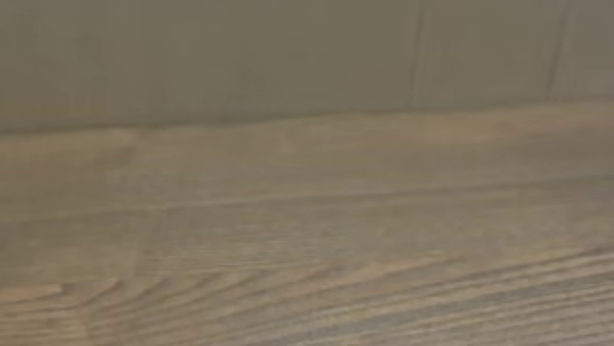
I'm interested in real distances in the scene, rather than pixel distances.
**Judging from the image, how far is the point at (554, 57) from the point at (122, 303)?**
Around 49.8 cm

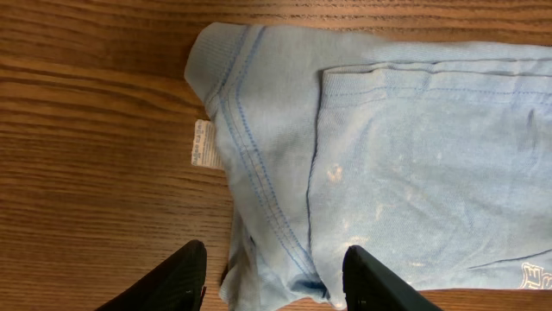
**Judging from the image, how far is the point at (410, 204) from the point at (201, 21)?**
Around 16.4 cm

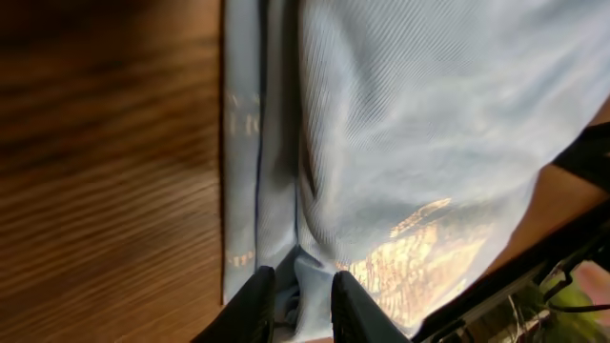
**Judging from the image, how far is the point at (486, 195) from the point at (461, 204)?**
Around 1.6 cm

